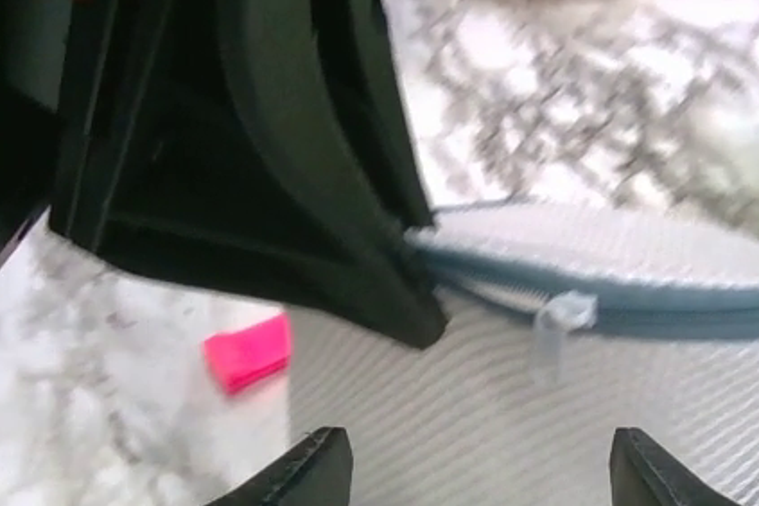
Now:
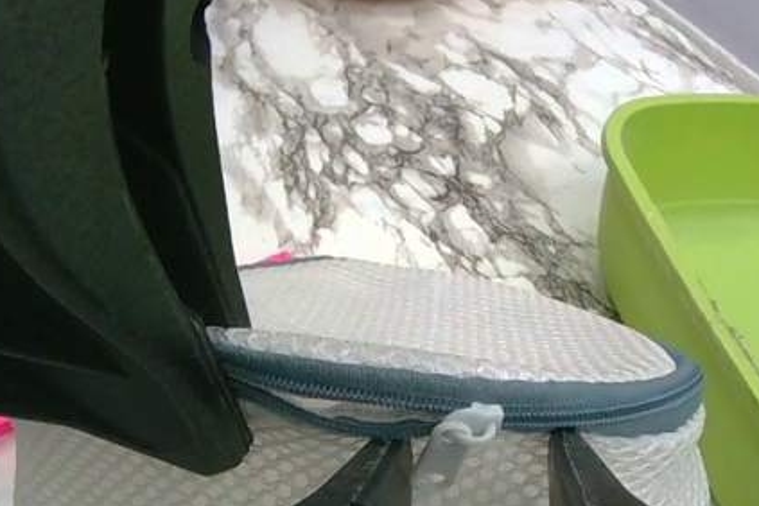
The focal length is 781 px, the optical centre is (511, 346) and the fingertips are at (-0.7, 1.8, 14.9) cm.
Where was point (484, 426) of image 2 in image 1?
[579, 310]
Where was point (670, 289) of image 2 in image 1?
out of view
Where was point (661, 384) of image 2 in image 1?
out of view
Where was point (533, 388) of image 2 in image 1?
[652, 286]
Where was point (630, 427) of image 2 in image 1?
[751, 329]
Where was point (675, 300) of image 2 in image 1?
out of view
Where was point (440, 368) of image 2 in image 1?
[577, 266]
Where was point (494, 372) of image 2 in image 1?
[623, 272]
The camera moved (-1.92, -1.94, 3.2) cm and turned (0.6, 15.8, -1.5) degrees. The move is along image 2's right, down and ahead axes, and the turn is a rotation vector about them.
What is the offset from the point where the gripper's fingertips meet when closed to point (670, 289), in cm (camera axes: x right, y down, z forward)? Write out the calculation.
Match in image 1: out of view, so can't triangulate
Estimated depth ≈ 33.1 cm
Right of the camera = (x - centre x) · depth / focal length = (670 - 511) · 33.1 / 781 = 6.7 cm
Down from the camera = (y - centre y) · depth / focal length = (289 - 346) · 33.1 / 781 = -2.4 cm
Offset = (right, down, depth) - fingertips = (6.7, -2.4, 33.1) - (-0.7, 1.8, 14.9) = (7.4, -4.2, 18.2) cm
Between the fingers? no
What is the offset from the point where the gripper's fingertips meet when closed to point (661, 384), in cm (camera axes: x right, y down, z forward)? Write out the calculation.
Match in image 1: out of view, so can't triangulate
Estimated depth ≈ 15.6 cm
Right of the camera = (x - centre x) · depth / focal length = (661 - 511) · 15.6 / 781 = 3.0 cm
Down from the camera = (y - centre y) · depth / focal length = (384 - 346) · 15.6 / 781 = 0.8 cm
Offset = (right, down, depth) - fingertips = (3.0, 0.8, 15.6) - (-0.7, 1.8, 14.9) = (3.7, -1.0, 0.7) cm
Between the fingers? maybe
